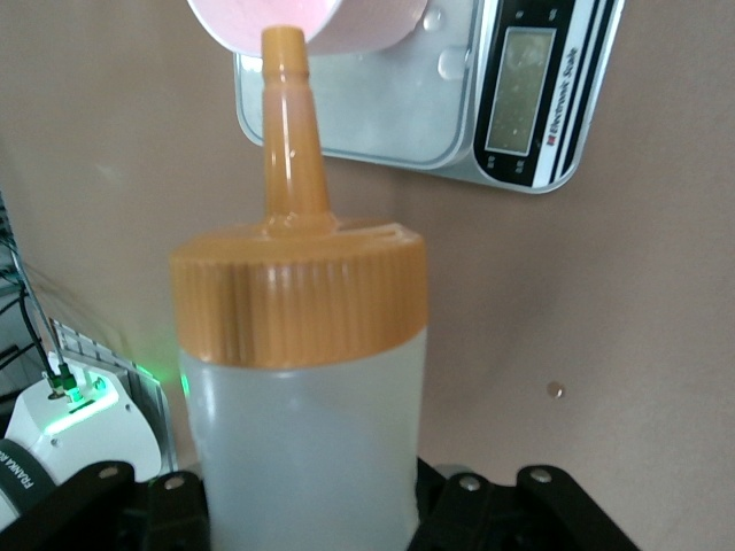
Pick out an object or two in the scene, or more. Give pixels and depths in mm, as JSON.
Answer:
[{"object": "sauce bottle", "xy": [301, 380], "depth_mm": 74}]

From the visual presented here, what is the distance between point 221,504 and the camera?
0.09 meters

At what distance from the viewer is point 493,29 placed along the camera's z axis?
0.669 ft

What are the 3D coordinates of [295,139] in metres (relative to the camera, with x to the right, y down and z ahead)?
(-0.016, -0.030, 0.098)

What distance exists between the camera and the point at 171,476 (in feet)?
0.37

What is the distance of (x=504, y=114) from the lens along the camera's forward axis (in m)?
0.21

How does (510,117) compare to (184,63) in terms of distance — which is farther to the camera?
(184,63)

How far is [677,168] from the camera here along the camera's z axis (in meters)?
0.20

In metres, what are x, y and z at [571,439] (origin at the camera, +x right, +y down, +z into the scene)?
(0.127, 0.102, 0.279)

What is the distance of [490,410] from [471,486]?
0.20 meters

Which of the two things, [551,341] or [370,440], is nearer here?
[370,440]

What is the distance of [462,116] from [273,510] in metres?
0.18

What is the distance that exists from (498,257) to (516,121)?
0.08 meters

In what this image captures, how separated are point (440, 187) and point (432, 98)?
0.205ft

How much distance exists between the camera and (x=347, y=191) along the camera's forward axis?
30.0 centimetres

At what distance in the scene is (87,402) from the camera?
0.53 metres

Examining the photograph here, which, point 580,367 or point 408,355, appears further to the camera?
point 408,355

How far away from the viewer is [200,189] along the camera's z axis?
0.37 meters
